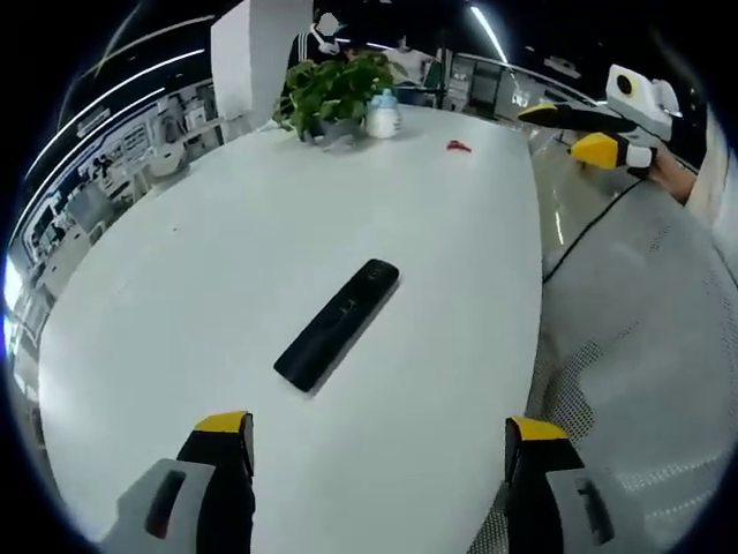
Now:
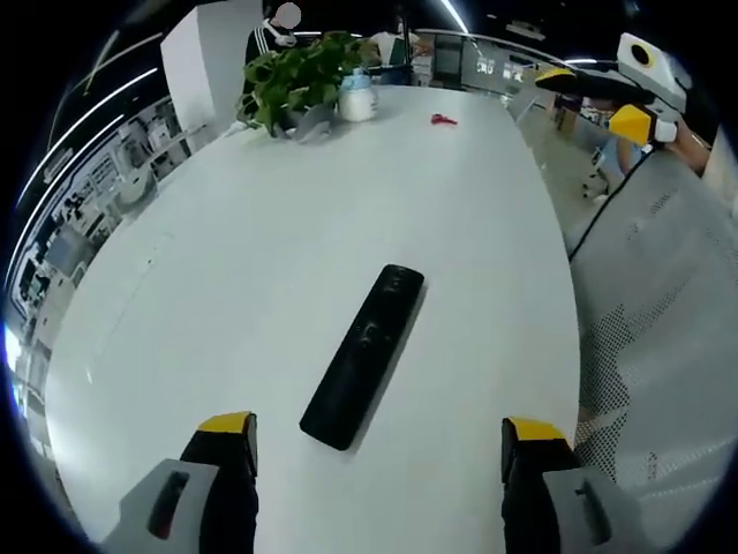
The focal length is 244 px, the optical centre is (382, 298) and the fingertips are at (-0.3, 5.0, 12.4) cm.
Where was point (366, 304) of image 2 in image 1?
[346, 286]
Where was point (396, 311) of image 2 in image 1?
[370, 294]
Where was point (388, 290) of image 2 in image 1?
[367, 277]
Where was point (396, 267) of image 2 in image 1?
[378, 261]
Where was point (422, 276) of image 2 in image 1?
[398, 271]
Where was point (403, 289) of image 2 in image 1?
[379, 278]
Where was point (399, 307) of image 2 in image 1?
[373, 292]
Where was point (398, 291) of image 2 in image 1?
[375, 279]
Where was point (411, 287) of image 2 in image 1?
[386, 279]
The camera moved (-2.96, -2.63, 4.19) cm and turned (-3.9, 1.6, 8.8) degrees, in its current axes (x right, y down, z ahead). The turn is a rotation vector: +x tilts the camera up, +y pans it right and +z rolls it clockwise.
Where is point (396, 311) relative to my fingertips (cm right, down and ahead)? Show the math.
In image 1: (370, 294)
Lens distortion: small
With the camera's turn undone = (370, 294) rotated by (3.9, -1.6, -8.8) degrees = (361, 280)
Parallax in x = 361 - 396 = -35 px
Pixels from centre = 361 - 382 = -21 px
Depth = (focal length × move right - pixels from centre × move ahead) / parallax = (244 × (-2.96) - (-21) × 4.19) / (-35) = (-722.24 - (-87.99)) / (-35) = -634.25 / (-35) = 18.1 cm
Right of the camera = (x - centre x) × depth / focal length = (396 - 382) × 18.1 / 244 = 1.0 cm
Down from the camera = (y - centre y) × depth / focal length = (311 - 298) × 18.1 / 244 = 1.0 cm
From the fingertips = (right, down, depth) - fingertips = (1.0, 1.0, 18.1) - (-0.3, 5.0, 12.4) = (1.3, -4.0, 5.7) cm
Between the fingers? no
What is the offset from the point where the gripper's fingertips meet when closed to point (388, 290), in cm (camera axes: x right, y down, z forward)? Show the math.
In image 1: (367, 277)
Lens distortion: small
With the camera's turn undone = (367, 277) rotated by (3.9, -1.6, -8.8) degrees = (356, 263)
Parallax in x = 356 - 388 = -32 px
Pixels from centre = 356 - 382 = -26 px
Depth = (focal length × move right - pixels from centre × move ahead) / parallax = (244 × (-2.96) - (-26) × 4.19) / (-32) = (-722.24 - (-108.94)) / (-32) = -613.3 / (-32) = 19.2 cm
Right of the camera = (x - centre x) × depth / focal length = (388 - 382) × 19.2 / 244 = 0.5 cm
Down from the camera = (y - centre y) × depth / focal length = (290 - 298) × 19.2 / 244 = -0.6 cm
From the fingertips = (right, down, depth) - fingertips = (0.5, -0.6, 19.2) - (-0.3, 5.0, 12.4) = (0.8, -5.6, 6.8) cm
Between the fingers? no
